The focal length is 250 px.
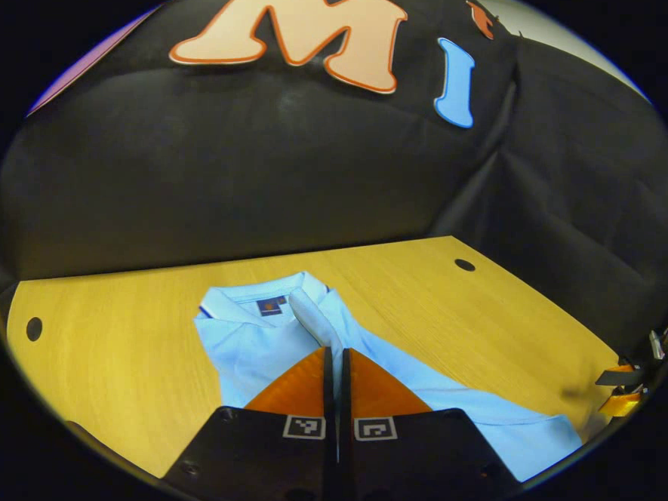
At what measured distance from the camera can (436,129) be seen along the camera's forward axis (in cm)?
39.1

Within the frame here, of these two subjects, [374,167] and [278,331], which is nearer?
[278,331]

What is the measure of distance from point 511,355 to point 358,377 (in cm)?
30.2

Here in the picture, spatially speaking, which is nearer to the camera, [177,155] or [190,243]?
[177,155]

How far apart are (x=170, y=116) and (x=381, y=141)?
32.0 centimetres

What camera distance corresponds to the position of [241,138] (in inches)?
10.23

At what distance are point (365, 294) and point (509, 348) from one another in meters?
0.247

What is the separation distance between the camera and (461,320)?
321 millimetres

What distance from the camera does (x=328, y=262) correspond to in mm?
407

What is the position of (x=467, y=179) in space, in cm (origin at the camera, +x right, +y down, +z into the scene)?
(34.3, -21.0, 53.3)

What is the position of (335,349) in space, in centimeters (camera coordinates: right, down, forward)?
(0.1, 6.8, 13.5)

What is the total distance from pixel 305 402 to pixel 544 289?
777mm

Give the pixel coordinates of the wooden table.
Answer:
(108, 340)

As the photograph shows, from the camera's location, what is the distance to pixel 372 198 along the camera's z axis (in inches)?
16.67

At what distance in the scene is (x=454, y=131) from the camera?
416 millimetres

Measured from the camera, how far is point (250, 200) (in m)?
0.317

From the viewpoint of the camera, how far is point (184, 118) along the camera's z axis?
206mm

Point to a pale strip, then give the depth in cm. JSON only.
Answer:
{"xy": [312, 318], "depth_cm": 16.0}

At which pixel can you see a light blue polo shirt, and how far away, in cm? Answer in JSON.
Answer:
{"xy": [251, 348], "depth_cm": 21.2}

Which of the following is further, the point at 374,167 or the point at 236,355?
the point at 374,167
